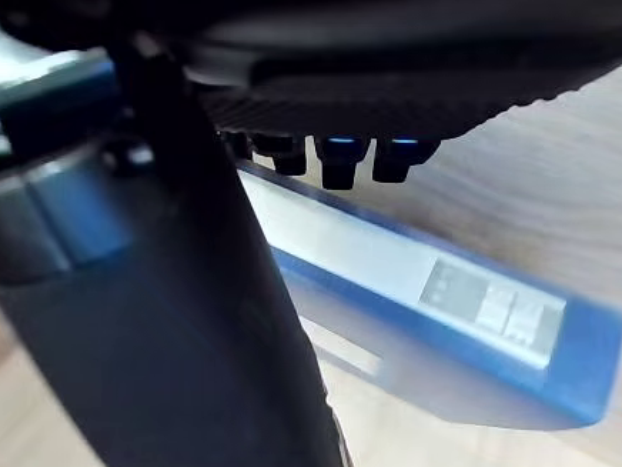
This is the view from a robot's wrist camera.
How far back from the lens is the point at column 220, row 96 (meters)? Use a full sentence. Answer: The range from the camera to the point at column 220, row 96 is 0.064 meters.
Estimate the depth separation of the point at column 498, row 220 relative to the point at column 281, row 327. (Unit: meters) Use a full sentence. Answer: Measured from the camera, the point at column 498, row 220 sits behind the point at column 281, row 327 by 0.181 meters.
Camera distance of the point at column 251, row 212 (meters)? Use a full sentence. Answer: The z-distance from the camera to the point at column 251, row 212 is 0.062 meters.
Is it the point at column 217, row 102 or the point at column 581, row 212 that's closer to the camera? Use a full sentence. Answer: When the point at column 217, row 102 and the point at column 581, row 212 are compared by distance to the camera, the closer is the point at column 217, row 102.
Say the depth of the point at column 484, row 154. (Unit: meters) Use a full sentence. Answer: Relative to the camera, the point at column 484, row 154 sits at a depth of 0.221 meters.
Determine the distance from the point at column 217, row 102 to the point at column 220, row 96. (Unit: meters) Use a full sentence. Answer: Measured in 3D, the distance from the point at column 217, row 102 to the point at column 220, row 96 is 0.003 meters.
